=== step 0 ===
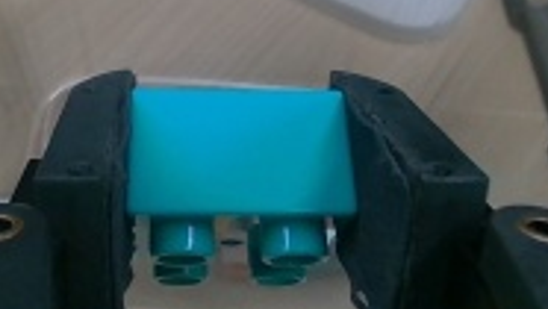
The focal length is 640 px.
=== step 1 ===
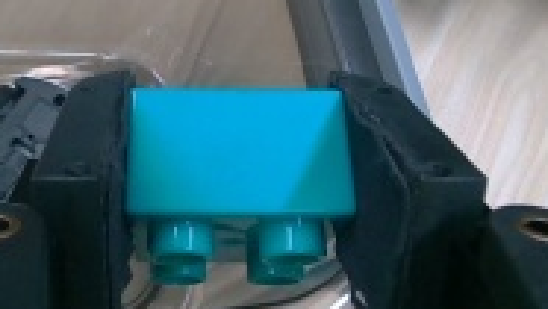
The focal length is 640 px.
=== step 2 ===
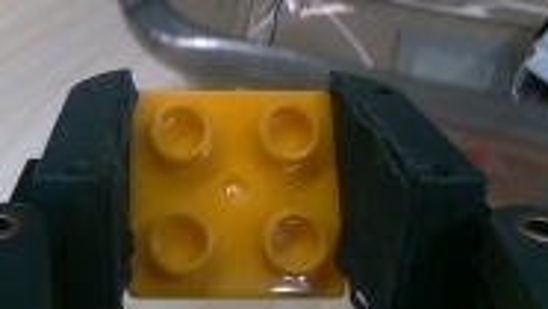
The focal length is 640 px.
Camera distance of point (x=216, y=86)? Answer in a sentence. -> In this image, the depth of point (x=216, y=86) is roughly 0.164 m.
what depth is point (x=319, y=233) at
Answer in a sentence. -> The camera sees point (x=319, y=233) at a depth of 0.097 m.
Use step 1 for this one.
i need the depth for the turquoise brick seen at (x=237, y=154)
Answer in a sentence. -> The turquoise brick seen at (x=237, y=154) lies at roughly 0.093 m from the camera.
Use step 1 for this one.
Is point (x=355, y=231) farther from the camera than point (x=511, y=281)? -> yes
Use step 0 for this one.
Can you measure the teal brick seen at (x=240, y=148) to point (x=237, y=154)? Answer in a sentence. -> distance from the teal brick seen at (x=240, y=148) to point (x=237, y=154) is roughly 0.001 m
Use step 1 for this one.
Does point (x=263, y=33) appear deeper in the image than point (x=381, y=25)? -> yes
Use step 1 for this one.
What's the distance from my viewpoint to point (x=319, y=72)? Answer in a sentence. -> The depth of point (x=319, y=72) is 0.163 m.
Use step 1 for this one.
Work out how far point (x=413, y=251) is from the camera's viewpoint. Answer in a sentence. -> The distance from the camera to point (x=413, y=251) is 0.080 m.
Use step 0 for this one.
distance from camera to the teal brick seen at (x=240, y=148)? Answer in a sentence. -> The distance between the lens and the teal brick seen at (x=240, y=148) is 0.094 m.
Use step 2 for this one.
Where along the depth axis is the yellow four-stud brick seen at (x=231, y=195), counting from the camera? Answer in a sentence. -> The yellow four-stud brick seen at (x=231, y=195) lies at roughly 0.097 m from the camera.
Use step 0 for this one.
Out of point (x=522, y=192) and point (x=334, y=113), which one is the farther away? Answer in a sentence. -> Between point (x=522, y=192) and point (x=334, y=113), the greater distance from the camera belongs to point (x=522, y=192).
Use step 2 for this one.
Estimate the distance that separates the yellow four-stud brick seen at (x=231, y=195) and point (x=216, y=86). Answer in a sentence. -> The distance of the yellow four-stud brick seen at (x=231, y=195) from point (x=216, y=86) is about 0.071 m.
